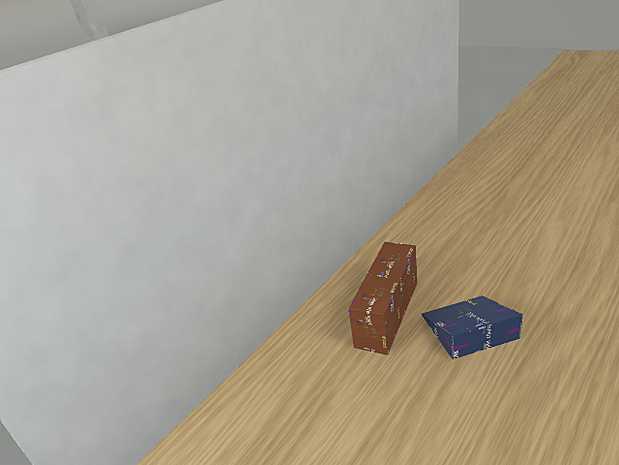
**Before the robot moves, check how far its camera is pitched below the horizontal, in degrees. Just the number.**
32

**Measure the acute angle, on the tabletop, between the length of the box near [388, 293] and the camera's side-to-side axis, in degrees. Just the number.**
66

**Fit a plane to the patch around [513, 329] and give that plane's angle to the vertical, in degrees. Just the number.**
0

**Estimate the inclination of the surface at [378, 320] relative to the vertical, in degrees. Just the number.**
0

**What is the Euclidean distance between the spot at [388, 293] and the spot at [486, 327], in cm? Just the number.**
10.8

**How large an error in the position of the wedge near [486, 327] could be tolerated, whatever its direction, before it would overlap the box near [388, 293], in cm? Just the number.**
1.8

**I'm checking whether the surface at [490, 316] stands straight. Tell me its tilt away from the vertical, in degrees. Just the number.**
66

